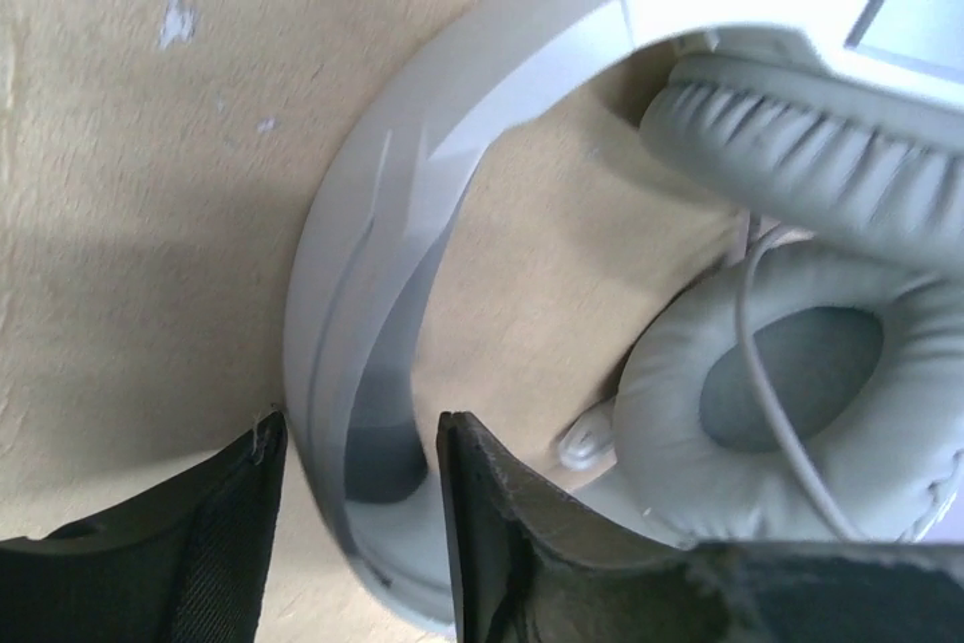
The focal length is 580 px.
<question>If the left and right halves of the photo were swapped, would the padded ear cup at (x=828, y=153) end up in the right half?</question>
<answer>no</answer>
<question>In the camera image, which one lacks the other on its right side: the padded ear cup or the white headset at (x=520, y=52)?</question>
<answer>the padded ear cup</answer>
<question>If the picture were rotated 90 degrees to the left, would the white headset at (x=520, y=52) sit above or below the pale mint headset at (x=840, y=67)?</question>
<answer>below</answer>
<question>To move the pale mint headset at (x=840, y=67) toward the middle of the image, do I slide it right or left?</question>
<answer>left</answer>
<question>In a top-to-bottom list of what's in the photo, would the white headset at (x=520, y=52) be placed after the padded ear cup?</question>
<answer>no</answer>
